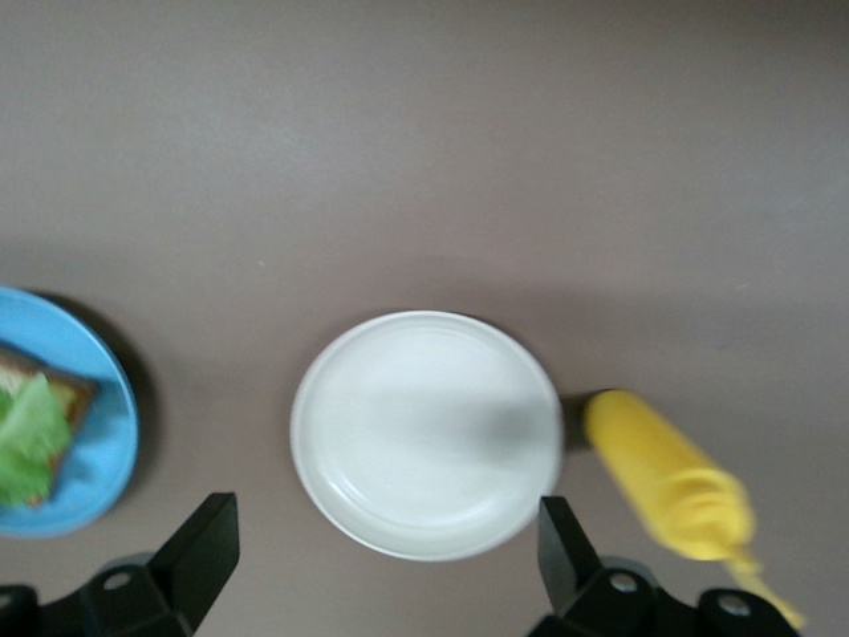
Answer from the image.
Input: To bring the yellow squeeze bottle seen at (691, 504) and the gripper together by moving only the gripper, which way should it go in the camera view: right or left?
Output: right
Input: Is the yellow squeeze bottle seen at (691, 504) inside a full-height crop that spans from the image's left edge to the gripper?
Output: no
